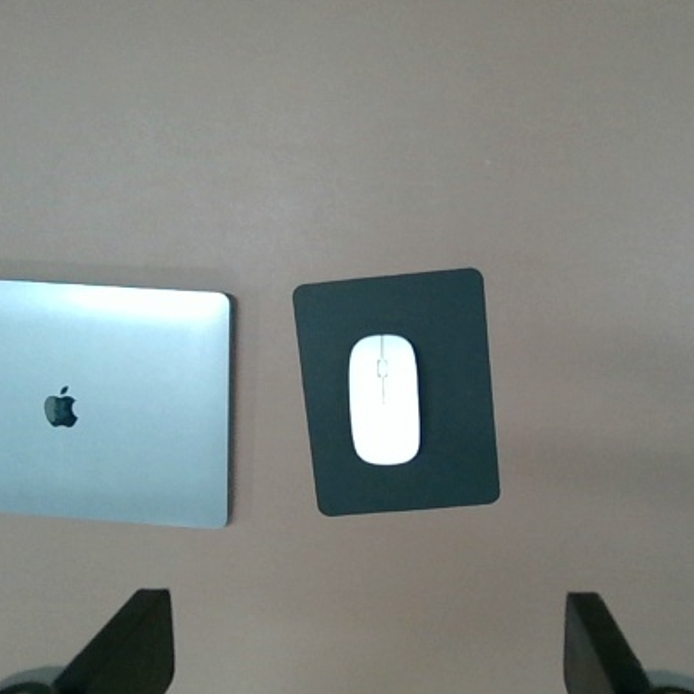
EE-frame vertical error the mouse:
up 1.9cm
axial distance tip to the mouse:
40.5cm
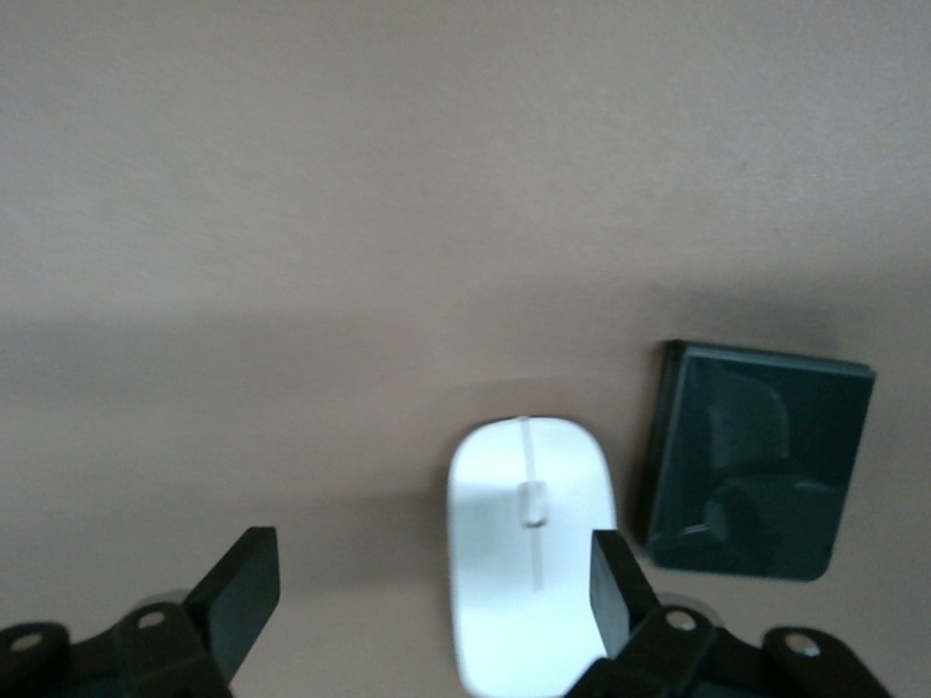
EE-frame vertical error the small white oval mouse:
up 1.1cm
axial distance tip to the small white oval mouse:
2.6cm
